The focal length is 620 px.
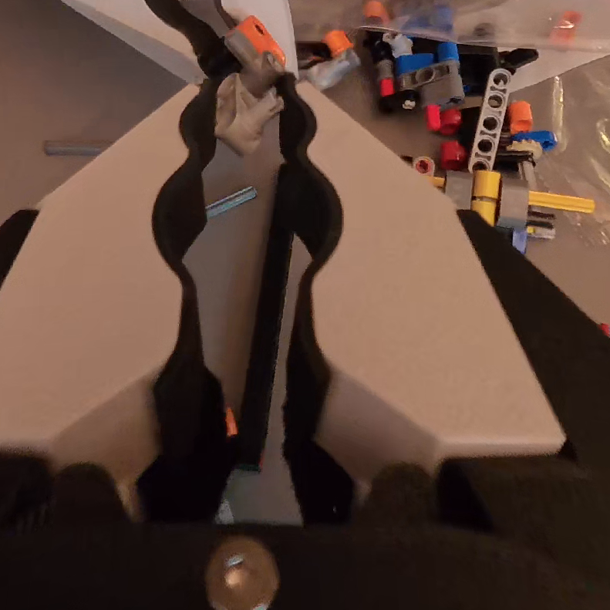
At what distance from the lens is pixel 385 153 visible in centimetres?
10.5

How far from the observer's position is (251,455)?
0.198 meters

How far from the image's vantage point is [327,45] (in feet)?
0.769

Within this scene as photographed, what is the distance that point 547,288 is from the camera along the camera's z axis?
0.284 feet

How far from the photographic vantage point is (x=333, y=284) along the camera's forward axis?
8.4 cm

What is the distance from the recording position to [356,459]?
0.080 meters
